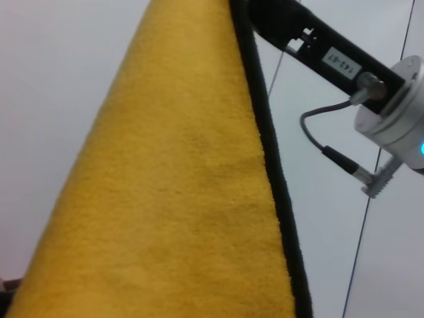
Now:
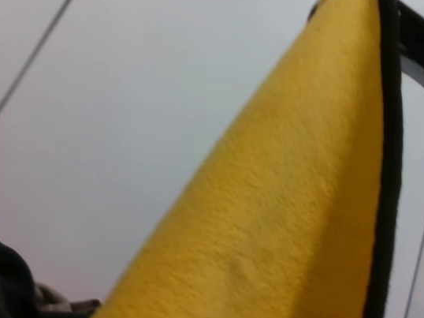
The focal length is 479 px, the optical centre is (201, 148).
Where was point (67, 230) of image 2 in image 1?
out of view
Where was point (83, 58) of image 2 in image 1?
[11, 15]
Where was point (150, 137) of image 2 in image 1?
[89, 103]
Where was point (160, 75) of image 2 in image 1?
[99, 36]
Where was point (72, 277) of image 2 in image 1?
[5, 253]
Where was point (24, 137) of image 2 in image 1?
out of view
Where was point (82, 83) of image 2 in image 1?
[9, 42]
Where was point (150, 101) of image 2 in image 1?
[89, 64]
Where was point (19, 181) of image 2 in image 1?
out of view
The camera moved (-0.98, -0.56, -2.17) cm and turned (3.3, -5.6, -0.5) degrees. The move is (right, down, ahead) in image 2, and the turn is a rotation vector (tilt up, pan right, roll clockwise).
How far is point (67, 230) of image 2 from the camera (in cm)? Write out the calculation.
Match in image 1: out of view, so can't triangulate
Estimated depth ≈ 44.7 cm
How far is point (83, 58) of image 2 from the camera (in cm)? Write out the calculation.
Match in image 1: (11, 15)
Lens distortion: small
Corrected for the turn = (11, 15) rotated by (-3.3, 5.6, 0.5) degrees = (67, 47)
Shift in x = 67 - 83 = -16 px
Pixels from centre = 67 - 201 = -134 px
Depth = (focal length · move right - pixels from centre · move ahead) / shift = (479 · (-0.98) - (-134) · (-2.17)) / (-16) = (-469.42 - 290.78) / (-16) = -760.2 / (-16) = 47.5 cm
